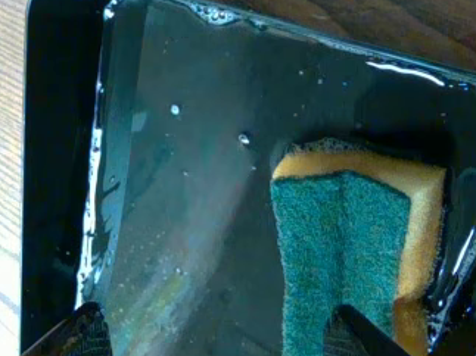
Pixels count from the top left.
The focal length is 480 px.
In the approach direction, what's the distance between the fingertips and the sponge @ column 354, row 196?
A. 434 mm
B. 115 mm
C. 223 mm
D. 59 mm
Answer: D
